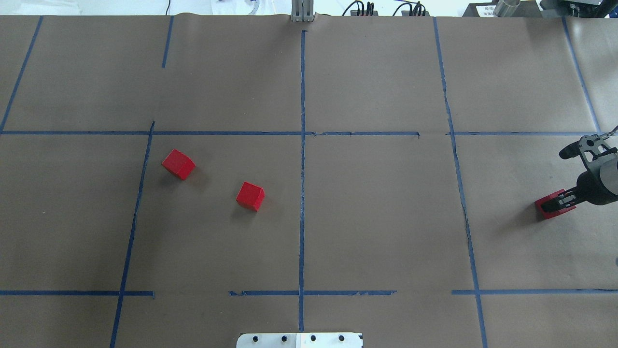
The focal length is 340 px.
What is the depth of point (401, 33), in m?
1.020
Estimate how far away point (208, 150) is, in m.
0.883
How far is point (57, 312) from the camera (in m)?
0.736
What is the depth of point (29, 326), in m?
0.726
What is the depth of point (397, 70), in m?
0.976
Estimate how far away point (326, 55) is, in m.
0.987
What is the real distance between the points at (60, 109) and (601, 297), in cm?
141.9
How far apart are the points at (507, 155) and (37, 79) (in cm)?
129.9
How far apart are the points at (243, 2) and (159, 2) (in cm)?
29.9
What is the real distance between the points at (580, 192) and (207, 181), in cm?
82.2
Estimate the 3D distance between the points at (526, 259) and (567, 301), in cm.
11.8
